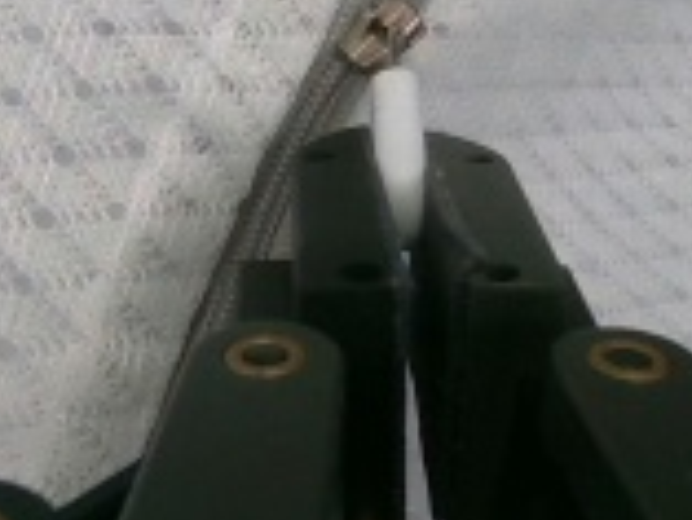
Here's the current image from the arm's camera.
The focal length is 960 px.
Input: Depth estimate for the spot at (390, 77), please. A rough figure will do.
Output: 11cm
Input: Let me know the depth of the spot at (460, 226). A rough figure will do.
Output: 9cm
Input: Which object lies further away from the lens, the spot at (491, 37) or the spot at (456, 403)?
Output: the spot at (491, 37)
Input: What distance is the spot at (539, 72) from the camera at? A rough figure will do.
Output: 15cm
